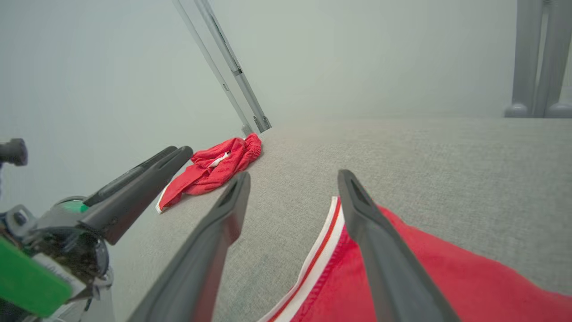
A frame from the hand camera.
Operator: Work out how far the spot at pixel (331,73) is from the camera's viewpoint.
Robot: about 740 millimeters
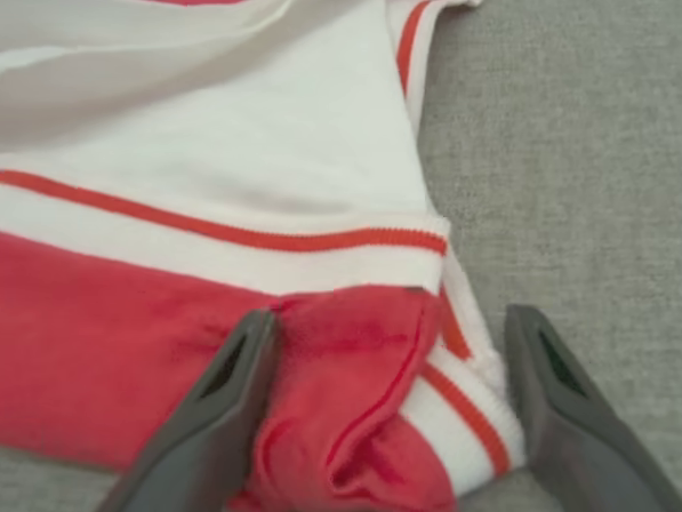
Operator: Work out how far the spot at pixel (448,252) is from the camera's viewpoint.
Robot: about 104 millimeters
